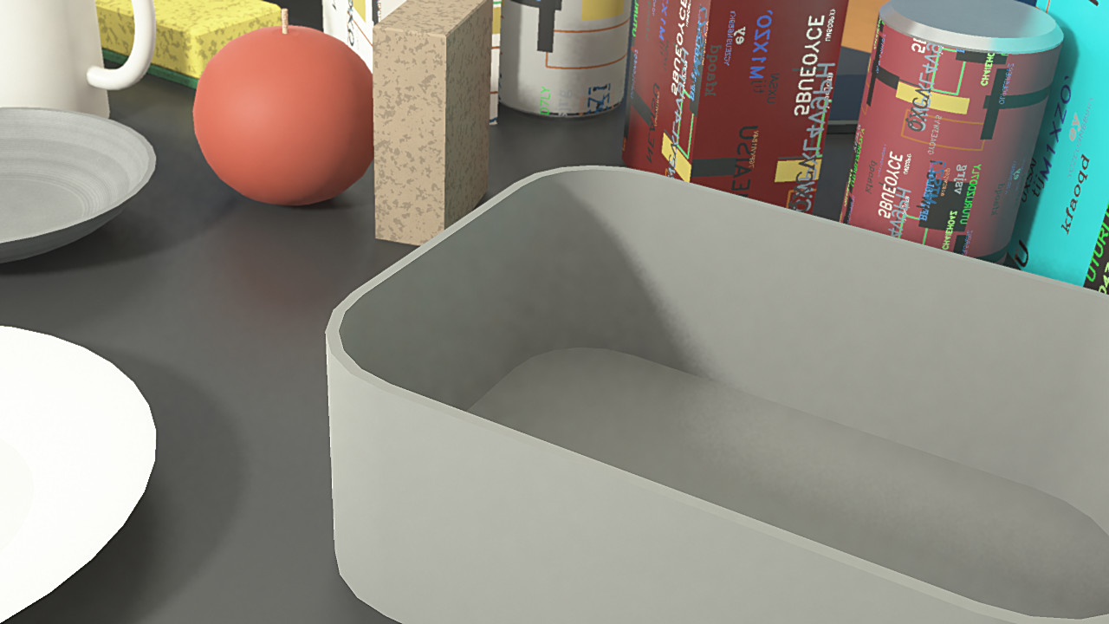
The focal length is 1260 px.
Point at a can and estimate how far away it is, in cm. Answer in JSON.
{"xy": [950, 122], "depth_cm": 50.7}
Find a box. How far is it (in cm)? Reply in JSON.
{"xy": [431, 115], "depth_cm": 51.9}
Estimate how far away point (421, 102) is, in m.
0.518
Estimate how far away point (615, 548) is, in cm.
30.2
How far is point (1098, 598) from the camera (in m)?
0.375
